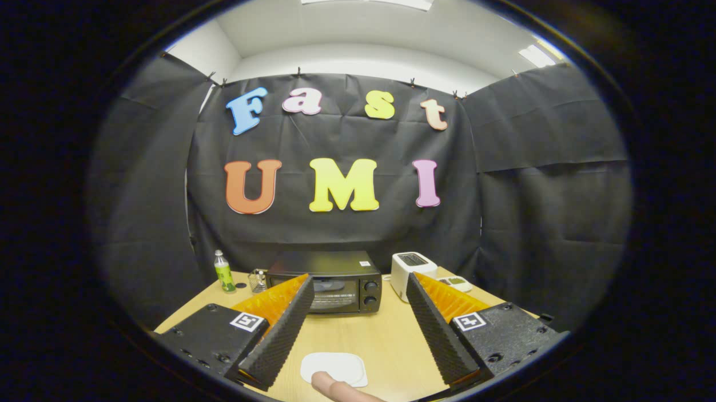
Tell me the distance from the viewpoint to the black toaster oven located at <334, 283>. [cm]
46.9cm
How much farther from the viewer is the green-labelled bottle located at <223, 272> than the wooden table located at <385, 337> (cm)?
14.4cm
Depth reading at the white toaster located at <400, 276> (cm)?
61.1cm
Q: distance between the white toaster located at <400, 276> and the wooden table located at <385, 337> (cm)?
27.5cm
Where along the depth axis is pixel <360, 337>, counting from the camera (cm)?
38.1cm
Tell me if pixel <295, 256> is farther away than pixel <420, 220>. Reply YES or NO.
NO
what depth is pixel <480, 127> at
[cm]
102.9cm
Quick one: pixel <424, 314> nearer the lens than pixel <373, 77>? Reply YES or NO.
YES
